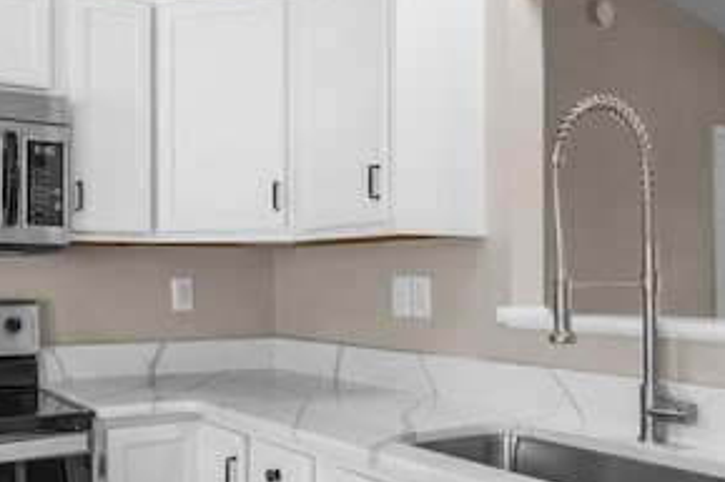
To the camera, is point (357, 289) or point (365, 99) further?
point (357, 289)

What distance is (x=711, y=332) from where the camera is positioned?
185cm

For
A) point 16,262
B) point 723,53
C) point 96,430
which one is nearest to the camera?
point 96,430

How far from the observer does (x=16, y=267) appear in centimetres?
275

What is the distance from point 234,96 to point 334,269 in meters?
0.70

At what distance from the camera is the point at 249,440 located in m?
2.20

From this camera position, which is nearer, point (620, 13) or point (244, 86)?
point (244, 86)

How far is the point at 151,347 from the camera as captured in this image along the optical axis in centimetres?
302

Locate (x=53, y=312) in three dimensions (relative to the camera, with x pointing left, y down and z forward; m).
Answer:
(1.03, 0.24, 2.81)

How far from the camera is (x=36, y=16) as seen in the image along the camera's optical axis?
253 centimetres

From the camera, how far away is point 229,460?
2270mm

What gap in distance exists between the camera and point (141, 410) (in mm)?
2333

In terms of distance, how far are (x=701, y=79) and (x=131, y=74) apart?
338 centimetres

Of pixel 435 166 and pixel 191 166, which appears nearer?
pixel 435 166

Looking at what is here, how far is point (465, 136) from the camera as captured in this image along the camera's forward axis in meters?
2.40

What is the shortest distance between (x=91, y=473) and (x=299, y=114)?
48.3 inches

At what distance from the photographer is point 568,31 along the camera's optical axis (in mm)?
4175

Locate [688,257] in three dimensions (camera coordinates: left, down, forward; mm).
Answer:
(-1714, 96, 4763)

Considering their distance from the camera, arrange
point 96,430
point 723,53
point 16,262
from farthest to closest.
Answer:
1. point 723,53
2. point 16,262
3. point 96,430

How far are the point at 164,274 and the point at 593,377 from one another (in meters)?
1.61

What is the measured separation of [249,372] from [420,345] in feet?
2.65

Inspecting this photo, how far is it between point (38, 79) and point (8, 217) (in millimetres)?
444

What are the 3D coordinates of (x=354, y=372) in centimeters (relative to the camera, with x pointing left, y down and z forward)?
(3, 44, 290)
